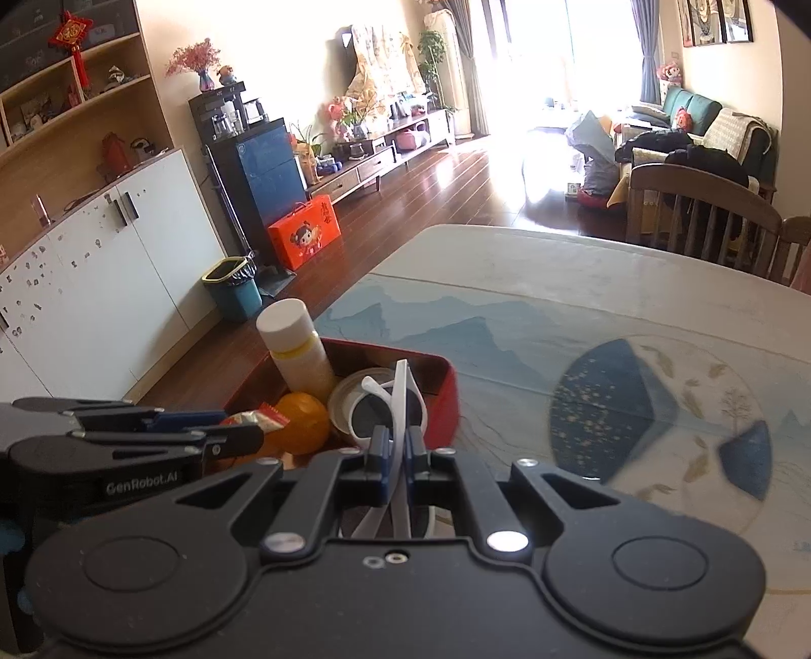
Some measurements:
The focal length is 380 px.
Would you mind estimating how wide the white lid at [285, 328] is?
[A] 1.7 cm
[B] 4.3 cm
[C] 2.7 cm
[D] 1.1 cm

B

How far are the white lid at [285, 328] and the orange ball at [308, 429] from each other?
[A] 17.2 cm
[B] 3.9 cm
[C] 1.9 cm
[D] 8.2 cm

D

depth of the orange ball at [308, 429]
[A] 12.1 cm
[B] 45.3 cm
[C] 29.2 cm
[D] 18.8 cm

C

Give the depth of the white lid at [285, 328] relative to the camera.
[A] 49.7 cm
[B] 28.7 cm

B

